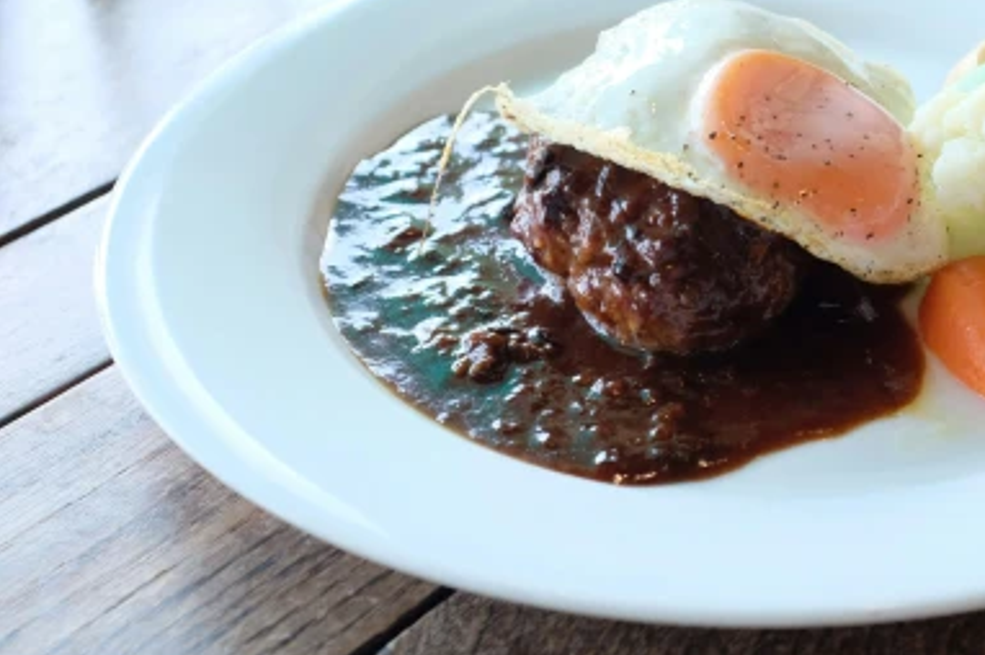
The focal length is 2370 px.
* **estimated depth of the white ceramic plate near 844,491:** 19.8 inches
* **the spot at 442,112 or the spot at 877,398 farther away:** The spot at 442,112
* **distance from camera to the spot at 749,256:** 21.1 inches
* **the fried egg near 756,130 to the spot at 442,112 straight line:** 4.4 inches
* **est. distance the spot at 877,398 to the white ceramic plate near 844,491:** 1.3 inches
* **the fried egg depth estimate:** 21.1 inches
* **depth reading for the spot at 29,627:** 18.8 inches
